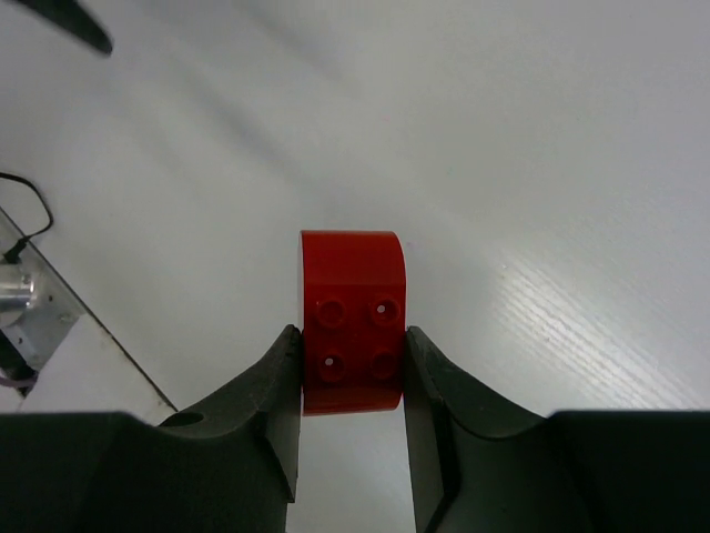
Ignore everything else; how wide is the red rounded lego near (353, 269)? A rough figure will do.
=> Around 3 cm
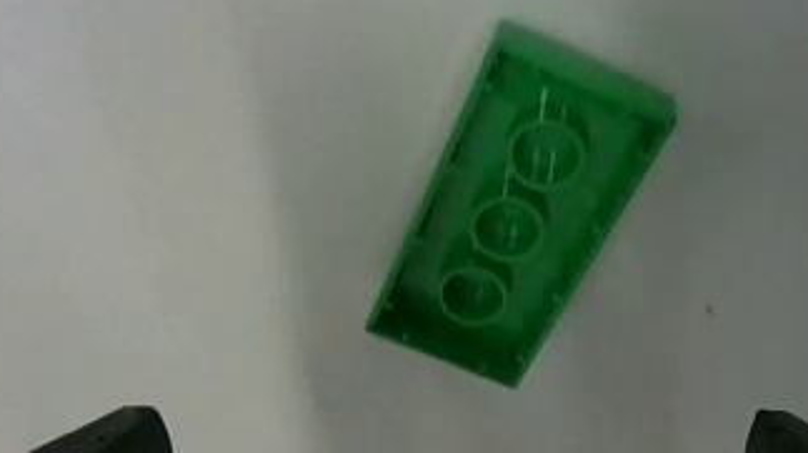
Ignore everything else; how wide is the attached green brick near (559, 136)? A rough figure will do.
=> Around 3 cm
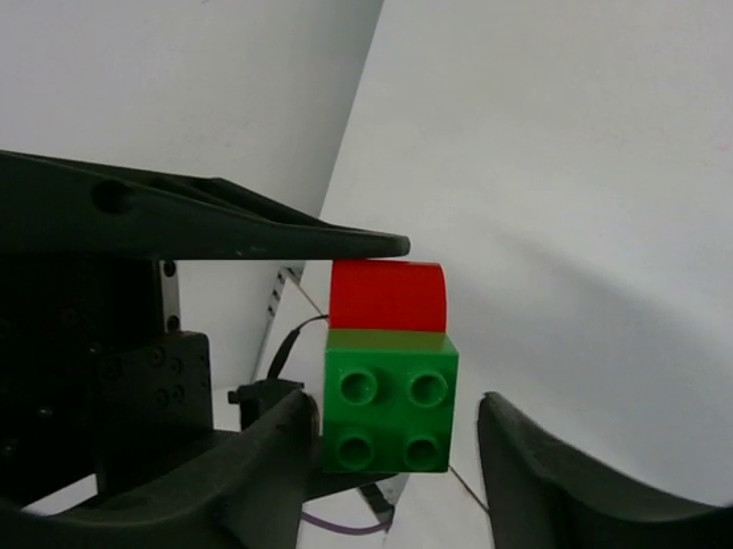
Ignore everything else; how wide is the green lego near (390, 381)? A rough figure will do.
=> Around 3 cm
